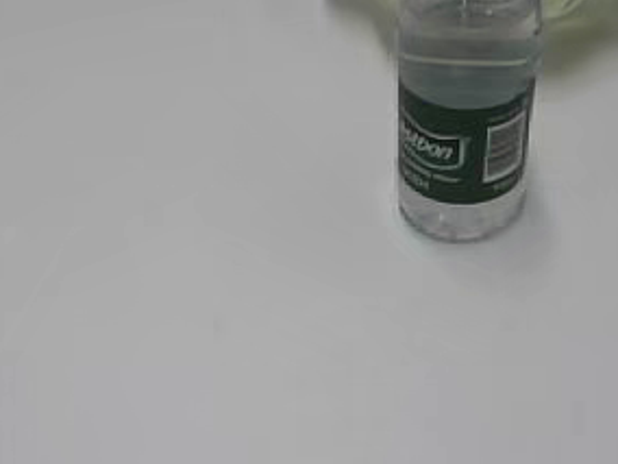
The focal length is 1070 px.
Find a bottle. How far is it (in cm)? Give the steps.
Position in the image: (471, 3)
Opposite edges: (399, 31), (540, 31)
Apparent size = 540 - 399 = 141 px
Physical size: about 5.5 cm
Distance = focal length * physical size / apparent size = 1070 * 5.5 / 141 = 41.7 cm
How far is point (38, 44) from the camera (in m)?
0.592
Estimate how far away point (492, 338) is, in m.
0.445
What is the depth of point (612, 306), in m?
0.456
